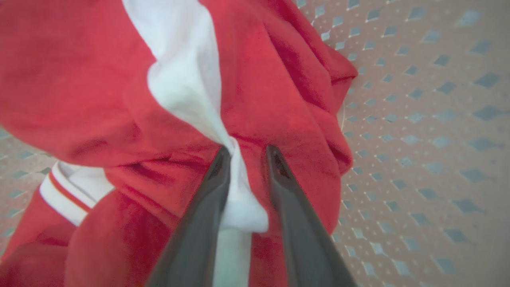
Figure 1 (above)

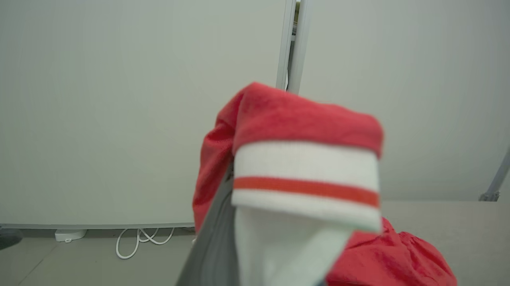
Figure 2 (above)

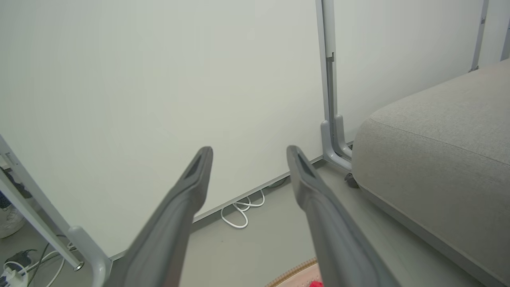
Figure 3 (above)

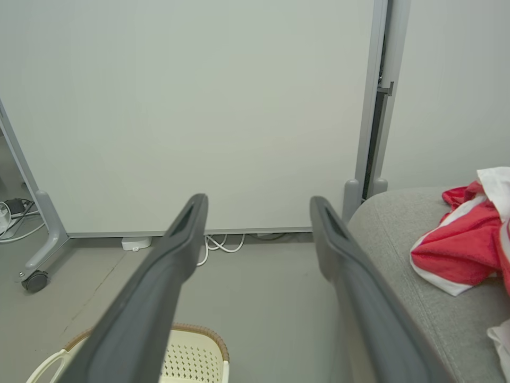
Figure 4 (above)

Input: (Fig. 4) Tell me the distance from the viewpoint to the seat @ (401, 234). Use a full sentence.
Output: The photo places the seat @ (401, 234) at a depth of 359 mm.
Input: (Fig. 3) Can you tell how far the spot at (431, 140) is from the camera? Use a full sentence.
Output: The z-distance from the camera to the spot at (431, 140) is 408 mm.
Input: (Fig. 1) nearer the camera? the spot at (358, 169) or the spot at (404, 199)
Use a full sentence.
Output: For the spot at (358, 169) versus the spot at (404, 199), closer to the camera is the spot at (404, 199).
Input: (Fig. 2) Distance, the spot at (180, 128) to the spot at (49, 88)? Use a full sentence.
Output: The distance separating the spot at (180, 128) and the spot at (49, 88) is roughly 370 mm.
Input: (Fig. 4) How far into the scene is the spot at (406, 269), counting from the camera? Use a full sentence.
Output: Along the camera's viewing axis, the spot at (406, 269) is 309 mm out.
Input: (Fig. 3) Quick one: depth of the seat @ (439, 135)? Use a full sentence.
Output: The distance between the lens and the seat @ (439, 135) is 402 mm.
